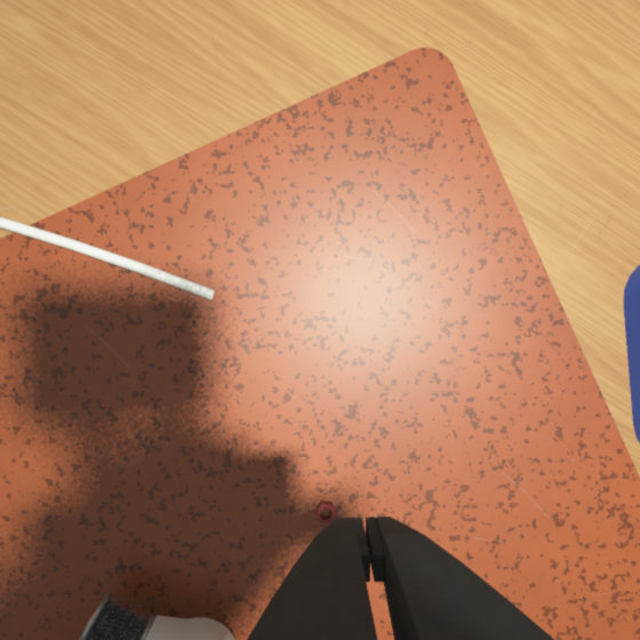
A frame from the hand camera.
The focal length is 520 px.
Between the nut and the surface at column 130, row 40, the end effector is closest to the nut.
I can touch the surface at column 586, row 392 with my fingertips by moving 5 inches right, 0 inches up and 6 inches forward.
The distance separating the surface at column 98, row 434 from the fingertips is 7 inches.
